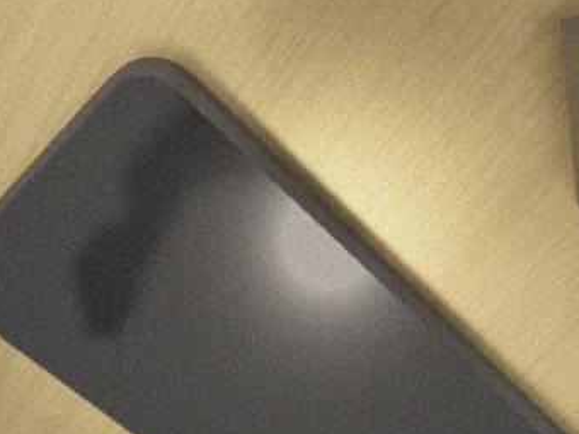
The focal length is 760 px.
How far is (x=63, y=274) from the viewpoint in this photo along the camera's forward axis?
0.154 m

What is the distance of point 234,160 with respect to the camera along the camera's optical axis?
0.141 metres

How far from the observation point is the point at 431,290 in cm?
15.8

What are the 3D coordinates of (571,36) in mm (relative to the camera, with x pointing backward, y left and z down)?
(-128, -48, -30)

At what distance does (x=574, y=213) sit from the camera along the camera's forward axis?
14.9 centimetres

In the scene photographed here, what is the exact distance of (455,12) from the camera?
136 mm

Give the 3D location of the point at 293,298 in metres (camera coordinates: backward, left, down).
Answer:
(-0.152, -0.001, 0.016)

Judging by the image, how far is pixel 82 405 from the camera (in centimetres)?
17.7

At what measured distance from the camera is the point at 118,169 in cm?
14.4

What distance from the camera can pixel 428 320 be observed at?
152 millimetres
